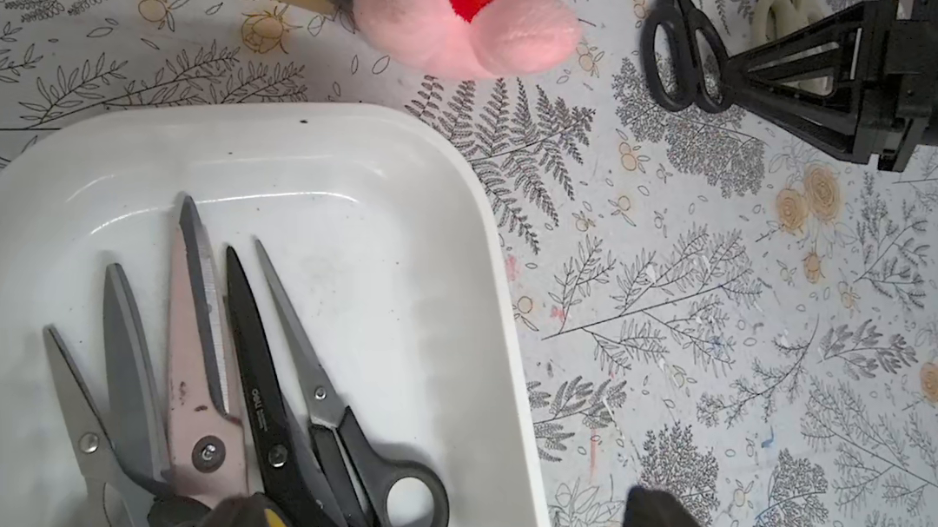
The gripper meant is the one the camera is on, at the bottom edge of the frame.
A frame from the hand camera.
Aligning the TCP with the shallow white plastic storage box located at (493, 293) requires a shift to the right.
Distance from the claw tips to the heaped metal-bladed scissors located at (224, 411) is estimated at 15.2 centimeters.
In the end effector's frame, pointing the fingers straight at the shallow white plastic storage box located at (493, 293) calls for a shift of 2.1 centimeters right and 4.5 centimeters down.
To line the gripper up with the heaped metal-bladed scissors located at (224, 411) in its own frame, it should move 8.0 centimeters left and 8.3 centimeters down.
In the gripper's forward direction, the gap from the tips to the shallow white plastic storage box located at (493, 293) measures 11.7 centimeters.
